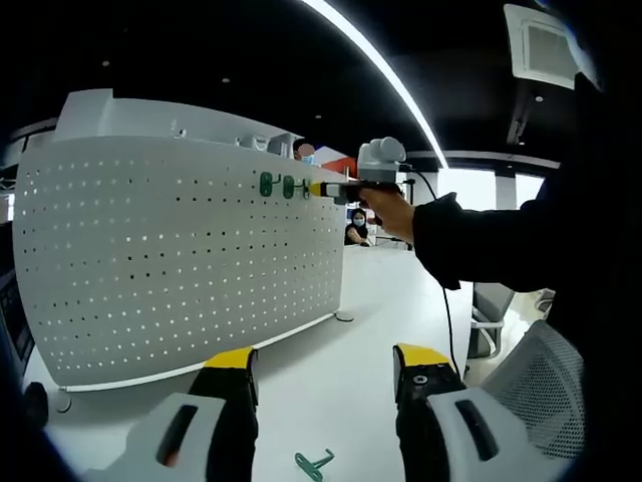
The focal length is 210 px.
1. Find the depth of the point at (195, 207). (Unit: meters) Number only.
0.264
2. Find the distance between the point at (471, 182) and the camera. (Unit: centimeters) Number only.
438.1
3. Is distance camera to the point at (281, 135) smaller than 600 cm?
Yes.
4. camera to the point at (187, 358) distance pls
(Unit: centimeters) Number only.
26.6
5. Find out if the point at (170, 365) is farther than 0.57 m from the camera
No.
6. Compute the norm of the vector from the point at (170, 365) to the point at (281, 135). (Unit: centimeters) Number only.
323.2
